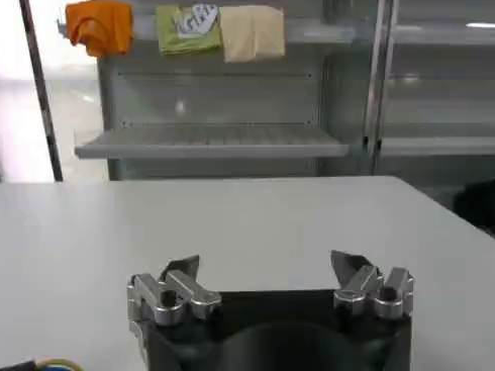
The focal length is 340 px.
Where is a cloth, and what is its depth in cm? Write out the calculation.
Location: (252, 23)
Endpoints: (221, 34), (283, 32)
Size in the image = sqrt((283 - 221)^2 + (34 - 32)^2) = 62 px
Physical size ≈ 18.6 cm
Depth = focal length * physical size / size in the image = 340 * 18.6 / 62 = 102.0 cm
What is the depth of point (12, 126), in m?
1.628
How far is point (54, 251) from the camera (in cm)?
35.3
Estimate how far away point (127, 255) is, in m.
0.349
